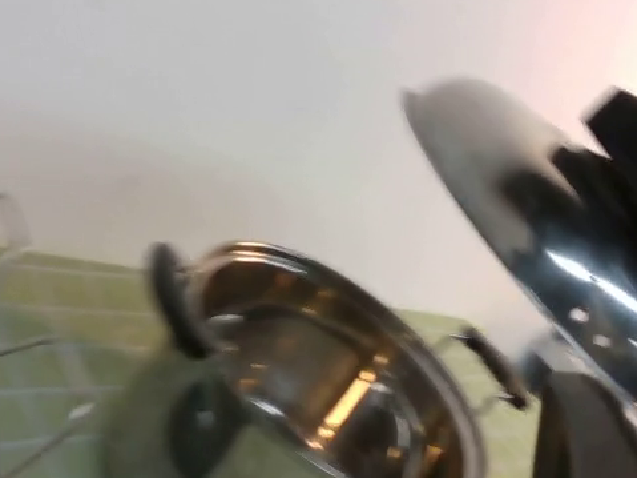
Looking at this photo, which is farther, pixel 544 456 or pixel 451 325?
pixel 451 325

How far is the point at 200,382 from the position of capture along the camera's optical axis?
44.6cm

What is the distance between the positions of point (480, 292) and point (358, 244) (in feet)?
0.827

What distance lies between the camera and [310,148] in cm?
68.5

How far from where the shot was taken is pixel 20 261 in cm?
62.3

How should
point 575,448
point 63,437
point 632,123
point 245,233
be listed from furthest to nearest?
point 245,233
point 63,437
point 632,123
point 575,448

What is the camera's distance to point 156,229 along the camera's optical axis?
0.659 metres

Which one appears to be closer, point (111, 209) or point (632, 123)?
point (632, 123)

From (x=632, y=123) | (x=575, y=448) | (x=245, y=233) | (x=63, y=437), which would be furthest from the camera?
(x=245, y=233)

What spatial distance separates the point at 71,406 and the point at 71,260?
16.4cm

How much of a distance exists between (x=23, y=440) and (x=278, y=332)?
181mm

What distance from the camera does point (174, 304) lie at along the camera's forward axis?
438mm

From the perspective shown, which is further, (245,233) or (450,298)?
(450,298)

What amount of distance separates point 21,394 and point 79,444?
4.8 centimetres

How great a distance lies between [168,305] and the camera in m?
0.441

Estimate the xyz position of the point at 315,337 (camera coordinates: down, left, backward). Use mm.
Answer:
(71, 2, -582)

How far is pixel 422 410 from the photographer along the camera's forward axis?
0.567 meters

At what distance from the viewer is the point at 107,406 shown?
552 millimetres

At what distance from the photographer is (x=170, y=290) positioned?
44.7 centimetres

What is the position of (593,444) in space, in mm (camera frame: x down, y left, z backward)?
(23, -30, -90)

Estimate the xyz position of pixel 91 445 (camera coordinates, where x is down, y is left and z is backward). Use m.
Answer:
(0.132, 0.145, -0.517)

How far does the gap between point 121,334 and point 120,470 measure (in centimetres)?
14.8

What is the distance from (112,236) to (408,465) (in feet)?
0.952
